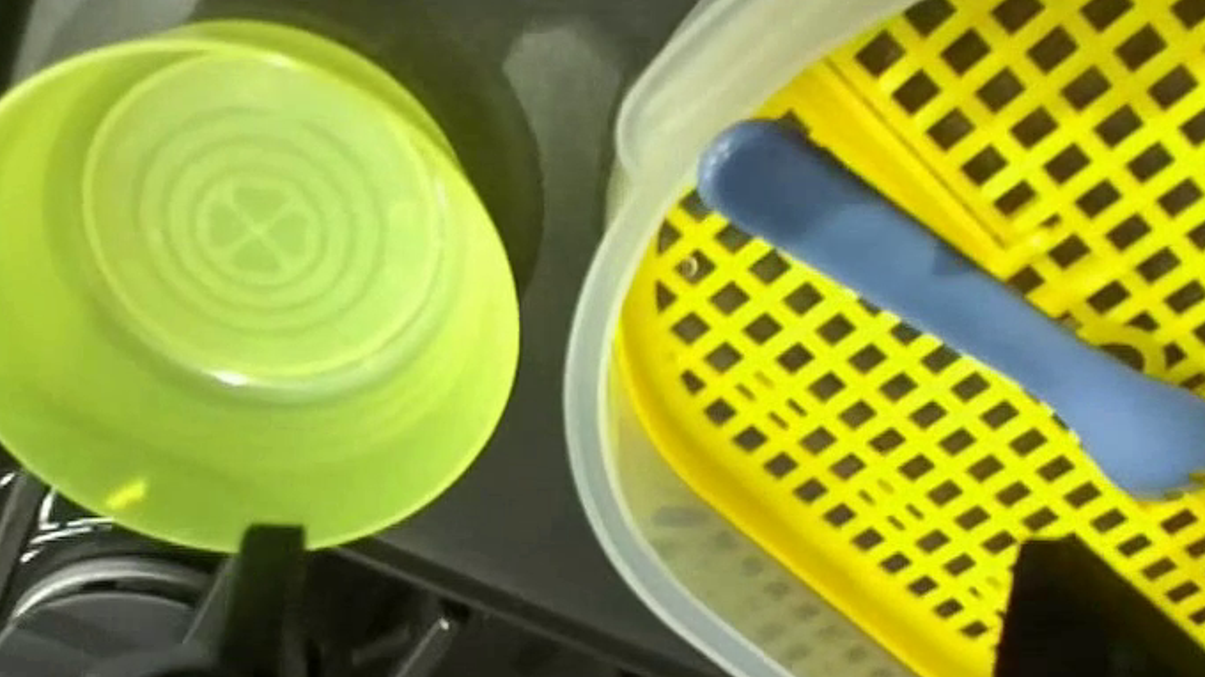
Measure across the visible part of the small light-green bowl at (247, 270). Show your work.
Physical size ≈ 11.5 cm
Edge pixels: (126, 41), (312, 545)
Size in the image = sqrt((312 - 126)^2 + (545 - 41)^2) = 537 px
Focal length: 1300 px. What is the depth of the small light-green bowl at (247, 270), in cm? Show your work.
Distance from the camera = focal length * physical size / size in the image = 1300 * 11.5 / 537 = 27.8 cm
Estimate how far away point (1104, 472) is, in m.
0.280
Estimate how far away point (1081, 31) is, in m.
0.237
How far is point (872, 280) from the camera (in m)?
0.225
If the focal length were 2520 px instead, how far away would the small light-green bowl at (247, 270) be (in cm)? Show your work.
Distance from the camera = focal length * physical size / size in the image = 2520 * 11.5 / 537 = 54.0 cm
